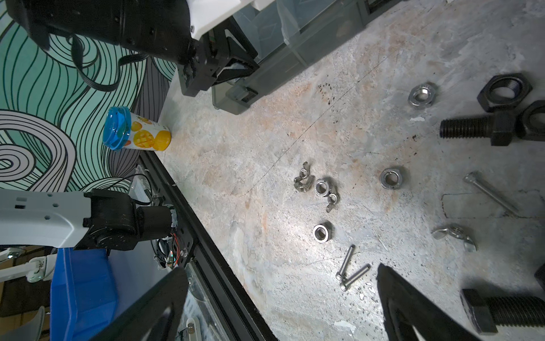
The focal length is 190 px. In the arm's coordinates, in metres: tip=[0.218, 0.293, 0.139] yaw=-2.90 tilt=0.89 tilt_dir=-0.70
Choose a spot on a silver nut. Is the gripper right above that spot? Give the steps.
Silver nut: at (423, 93)
Going straight down, the gripper lands at: (352, 244)
Error right in the picture ≈ 0.076 m
Error up in the picture ≈ 0.135 m
Picture right, in the arm's axes = (cos(yaw), sin(yaw)) = (cos(-2.90), sin(-2.90)) = (-0.971, -0.239)
Picture up, in the arm's axes = (-sin(yaw), cos(yaw)) = (0.239, -0.971)
Move = error right · picture right + error up · picture up = 0.076 · (-0.971, -0.239) + 0.135 · (0.239, -0.971) = (-0.042, -0.149) m
New position = tip + move = (0.218, 0.293) + (-0.042, -0.149) = (0.176, 0.144) m
Length of the move = √((-0.042)² + (-0.149)²) = 0.155 m
Lined up (within 0.02 m)? 0.155 ≥ 0.02, so no
